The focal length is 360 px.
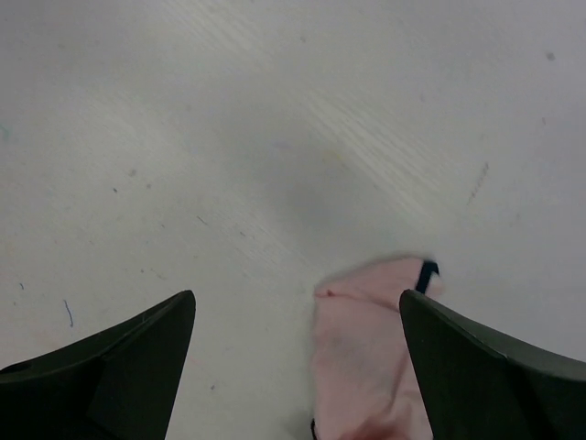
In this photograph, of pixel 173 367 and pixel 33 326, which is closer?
pixel 173 367

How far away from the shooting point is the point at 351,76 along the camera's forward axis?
246mm

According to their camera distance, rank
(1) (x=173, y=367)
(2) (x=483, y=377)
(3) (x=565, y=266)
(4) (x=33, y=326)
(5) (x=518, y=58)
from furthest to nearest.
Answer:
1. (4) (x=33, y=326)
2. (3) (x=565, y=266)
3. (5) (x=518, y=58)
4. (1) (x=173, y=367)
5. (2) (x=483, y=377)

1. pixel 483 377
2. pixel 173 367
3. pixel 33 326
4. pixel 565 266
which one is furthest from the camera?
pixel 33 326

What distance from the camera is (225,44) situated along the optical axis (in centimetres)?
24.9

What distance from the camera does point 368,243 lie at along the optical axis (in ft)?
0.876

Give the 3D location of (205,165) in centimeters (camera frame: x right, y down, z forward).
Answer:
(-7.0, -4.5, 26.6)

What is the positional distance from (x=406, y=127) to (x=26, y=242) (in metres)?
0.309

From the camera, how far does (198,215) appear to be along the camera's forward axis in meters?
0.273

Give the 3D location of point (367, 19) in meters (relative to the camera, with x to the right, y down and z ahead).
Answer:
(0.045, -0.138, 0.238)

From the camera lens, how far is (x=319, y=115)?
0.253m

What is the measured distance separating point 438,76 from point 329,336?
0.201 m

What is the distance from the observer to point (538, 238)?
25.7cm

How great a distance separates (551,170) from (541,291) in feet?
0.290

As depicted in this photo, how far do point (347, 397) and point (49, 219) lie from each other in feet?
0.895

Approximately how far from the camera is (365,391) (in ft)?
0.896

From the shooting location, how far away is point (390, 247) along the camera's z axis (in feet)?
0.873

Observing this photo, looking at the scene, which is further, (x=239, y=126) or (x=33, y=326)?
(x=33, y=326)

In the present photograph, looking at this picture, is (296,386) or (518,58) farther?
(296,386)

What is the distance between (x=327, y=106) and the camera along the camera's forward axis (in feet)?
0.824

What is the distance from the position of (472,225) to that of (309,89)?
0.151 metres

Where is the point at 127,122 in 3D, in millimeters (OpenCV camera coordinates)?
(-128, -76, 264)

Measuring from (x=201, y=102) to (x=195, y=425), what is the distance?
0.880ft
